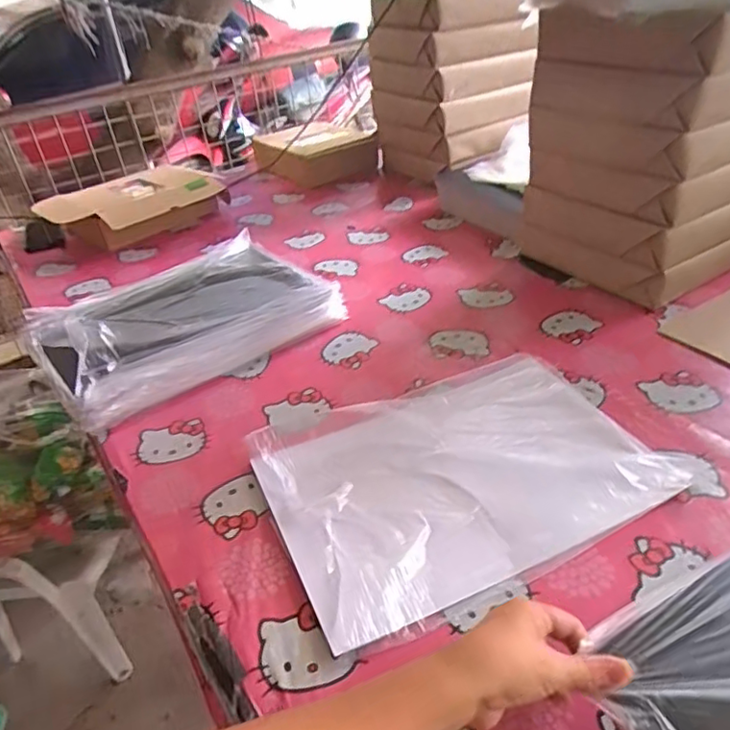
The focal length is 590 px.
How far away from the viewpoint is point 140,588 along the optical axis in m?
1.549

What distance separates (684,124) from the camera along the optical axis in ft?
2.321

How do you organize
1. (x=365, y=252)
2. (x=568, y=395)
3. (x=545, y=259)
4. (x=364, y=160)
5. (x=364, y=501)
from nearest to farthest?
(x=364, y=501) → (x=568, y=395) → (x=545, y=259) → (x=365, y=252) → (x=364, y=160)

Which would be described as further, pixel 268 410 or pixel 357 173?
pixel 357 173

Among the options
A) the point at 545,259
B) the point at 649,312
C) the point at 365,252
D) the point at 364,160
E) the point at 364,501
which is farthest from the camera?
the point at 364,160

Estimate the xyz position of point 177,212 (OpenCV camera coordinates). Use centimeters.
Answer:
(-38.1, -30.9, 120.4)

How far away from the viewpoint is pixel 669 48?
67.4 cm

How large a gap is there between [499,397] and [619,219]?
32.8 centimetres

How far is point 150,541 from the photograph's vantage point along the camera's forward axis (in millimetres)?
587

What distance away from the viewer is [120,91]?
146.2 cm

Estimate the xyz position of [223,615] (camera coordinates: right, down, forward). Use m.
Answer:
(-0.123, 0.217, 0.514)

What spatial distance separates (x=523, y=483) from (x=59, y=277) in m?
0.983

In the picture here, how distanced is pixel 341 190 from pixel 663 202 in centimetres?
75.3

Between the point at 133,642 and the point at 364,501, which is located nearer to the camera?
the point at 364,501

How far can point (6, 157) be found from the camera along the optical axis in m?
1.592

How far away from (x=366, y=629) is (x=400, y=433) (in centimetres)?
24.4

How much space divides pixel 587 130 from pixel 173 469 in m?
0.697

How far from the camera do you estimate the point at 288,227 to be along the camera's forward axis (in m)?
1.195

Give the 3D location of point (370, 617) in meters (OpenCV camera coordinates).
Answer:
(0.004, 0.206, 0.484)

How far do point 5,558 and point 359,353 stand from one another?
81.1 cm

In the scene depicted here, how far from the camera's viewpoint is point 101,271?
112.1cm

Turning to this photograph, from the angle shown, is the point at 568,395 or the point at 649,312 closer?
the point at 568,395

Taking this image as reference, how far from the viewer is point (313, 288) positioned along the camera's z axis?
0.895 m
